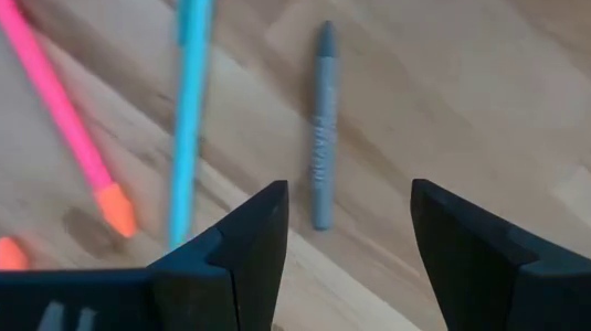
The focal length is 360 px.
- For a straight-on approach to the grey crayon, what lateral and vertical repositioning does the gripper need first, in mm?
= left: 10; up: 6
- Gripper aimed at the teal pen, within 30 mm?
= no
- Check: the pink pencil lies to the left of the end effector?
= yes
